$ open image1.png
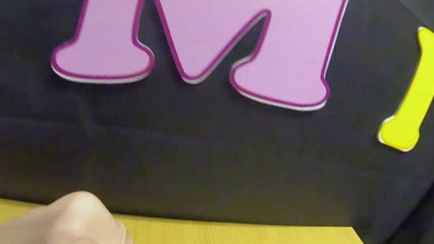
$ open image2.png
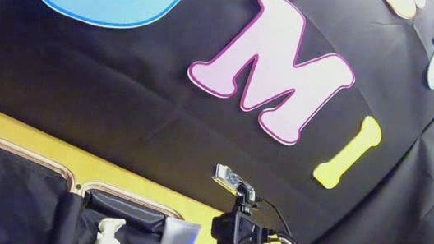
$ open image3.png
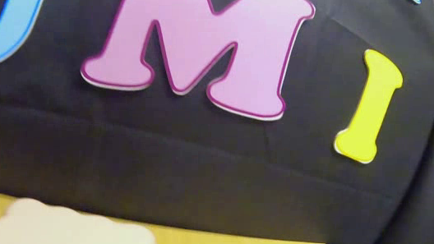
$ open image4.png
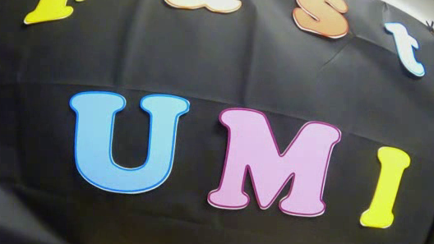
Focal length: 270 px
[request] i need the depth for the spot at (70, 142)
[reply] 707 mm
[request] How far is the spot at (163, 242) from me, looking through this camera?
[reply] 728 mm
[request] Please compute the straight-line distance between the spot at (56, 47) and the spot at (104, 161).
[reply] 459 mm
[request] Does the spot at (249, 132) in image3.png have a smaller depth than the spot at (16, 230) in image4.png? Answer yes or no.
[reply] yes
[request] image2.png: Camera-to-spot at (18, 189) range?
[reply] 323 mm
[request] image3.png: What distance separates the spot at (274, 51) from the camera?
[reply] 460 mm
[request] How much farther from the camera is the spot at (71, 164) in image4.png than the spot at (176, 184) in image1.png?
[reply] 283 mm
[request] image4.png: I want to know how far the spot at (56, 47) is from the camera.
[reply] 714 mm
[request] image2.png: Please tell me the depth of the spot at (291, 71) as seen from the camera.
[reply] 602 mm
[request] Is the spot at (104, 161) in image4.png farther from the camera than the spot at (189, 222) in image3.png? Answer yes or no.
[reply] yes
